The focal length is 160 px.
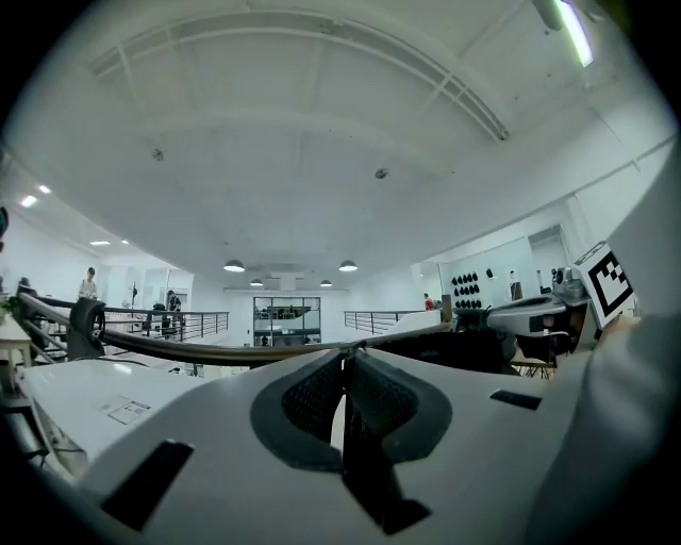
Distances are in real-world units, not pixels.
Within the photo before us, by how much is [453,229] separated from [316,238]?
3.399 meters

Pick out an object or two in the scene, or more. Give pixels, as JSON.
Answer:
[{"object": "bag", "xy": [446, 349]}]

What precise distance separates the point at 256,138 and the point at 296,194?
1264mm

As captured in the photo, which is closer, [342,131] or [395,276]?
[342,131]

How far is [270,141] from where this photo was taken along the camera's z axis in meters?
1.830

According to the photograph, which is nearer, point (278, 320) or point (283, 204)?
point (283, 204)

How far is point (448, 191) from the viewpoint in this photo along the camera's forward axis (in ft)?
8.490

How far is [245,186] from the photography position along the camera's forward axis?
2488 mm

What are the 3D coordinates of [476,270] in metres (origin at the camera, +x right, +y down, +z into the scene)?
(3.719, -0.022, 3.700)

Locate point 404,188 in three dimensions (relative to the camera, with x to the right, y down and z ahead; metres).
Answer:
(1.285, -1.691, 2.948)

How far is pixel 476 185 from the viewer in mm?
2103

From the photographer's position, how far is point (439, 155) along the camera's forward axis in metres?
2.167

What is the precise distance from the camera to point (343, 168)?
8.077 ft

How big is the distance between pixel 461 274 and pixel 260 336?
7.553m

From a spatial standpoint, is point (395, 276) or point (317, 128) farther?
point (395, 276)

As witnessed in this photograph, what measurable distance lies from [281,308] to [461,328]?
22.462ft

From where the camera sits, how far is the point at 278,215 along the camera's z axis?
11.156 ft

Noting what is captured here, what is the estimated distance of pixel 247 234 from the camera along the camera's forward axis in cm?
385.4
